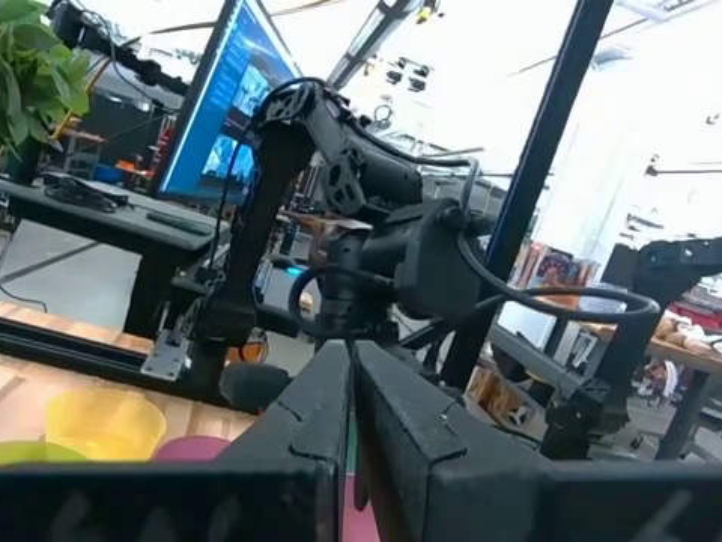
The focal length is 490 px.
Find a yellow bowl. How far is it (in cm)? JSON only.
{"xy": [107, 422], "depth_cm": 56.6}
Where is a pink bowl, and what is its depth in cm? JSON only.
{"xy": [187, 449], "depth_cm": 50.2}
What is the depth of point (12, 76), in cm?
39.2
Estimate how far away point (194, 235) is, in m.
1.16
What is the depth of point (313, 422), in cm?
6.8
